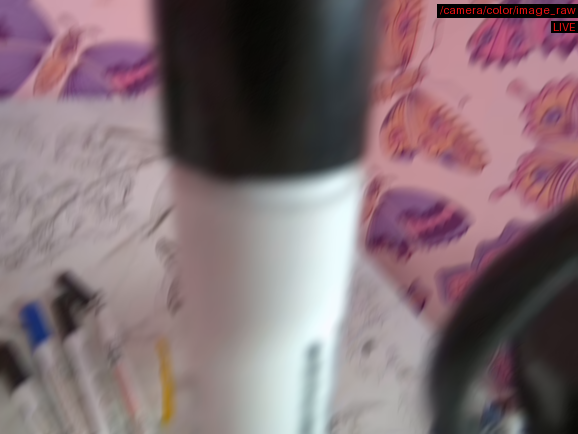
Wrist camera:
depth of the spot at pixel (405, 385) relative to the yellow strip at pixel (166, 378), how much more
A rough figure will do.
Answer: roughly 203 millimetres
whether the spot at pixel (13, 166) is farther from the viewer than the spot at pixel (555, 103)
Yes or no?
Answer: no
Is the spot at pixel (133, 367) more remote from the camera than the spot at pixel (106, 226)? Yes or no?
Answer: no
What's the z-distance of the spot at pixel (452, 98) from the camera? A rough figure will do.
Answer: roughly 620 millimetres
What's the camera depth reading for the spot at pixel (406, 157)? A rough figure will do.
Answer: roughly 677 millimetres
